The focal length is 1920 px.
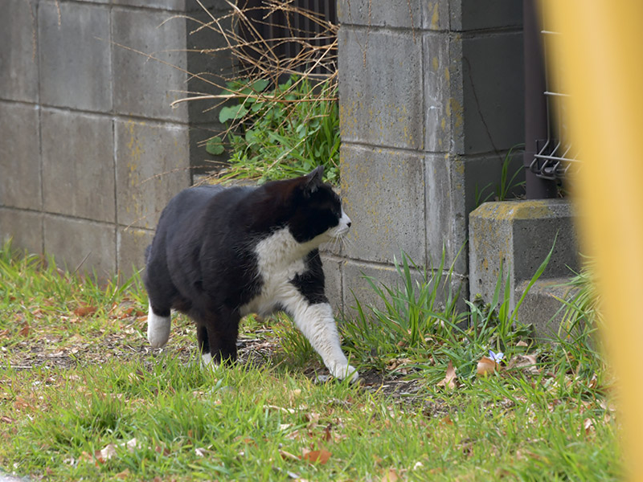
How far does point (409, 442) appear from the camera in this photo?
5.93m

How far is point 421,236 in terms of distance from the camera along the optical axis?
9.03 m

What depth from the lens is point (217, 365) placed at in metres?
7.92

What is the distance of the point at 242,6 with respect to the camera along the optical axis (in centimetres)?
1121

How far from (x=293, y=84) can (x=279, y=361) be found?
8.16 feet

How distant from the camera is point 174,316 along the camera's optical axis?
35.0 feet

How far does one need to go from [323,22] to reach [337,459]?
480 cm

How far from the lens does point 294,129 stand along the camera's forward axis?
34.8ft

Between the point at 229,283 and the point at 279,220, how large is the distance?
0.34 meters

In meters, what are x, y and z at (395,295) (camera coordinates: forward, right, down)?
(9.22, 0.36, 0.26)

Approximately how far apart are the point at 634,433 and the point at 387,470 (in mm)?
4030

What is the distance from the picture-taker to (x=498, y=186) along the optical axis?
9021mm

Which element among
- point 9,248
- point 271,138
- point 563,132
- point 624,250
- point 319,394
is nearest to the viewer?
point 624,250

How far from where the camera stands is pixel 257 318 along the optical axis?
9365 mm

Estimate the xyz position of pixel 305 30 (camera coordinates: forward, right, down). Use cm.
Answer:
(1062, -9, -116)

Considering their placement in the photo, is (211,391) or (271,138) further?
(271,138)

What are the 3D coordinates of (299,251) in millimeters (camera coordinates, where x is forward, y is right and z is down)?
(8187, -94, 46)

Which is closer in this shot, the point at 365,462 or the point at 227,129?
the point at 365,462

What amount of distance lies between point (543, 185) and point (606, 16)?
290 inches

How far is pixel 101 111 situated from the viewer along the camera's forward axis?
1166cm

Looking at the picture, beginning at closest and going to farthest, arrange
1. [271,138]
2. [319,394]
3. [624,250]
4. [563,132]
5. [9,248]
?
[624,250]
[319,394]
[563,132]
[271,138]
[9,248]

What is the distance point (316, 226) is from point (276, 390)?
1136 millimetres

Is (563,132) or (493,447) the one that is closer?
(493,447)
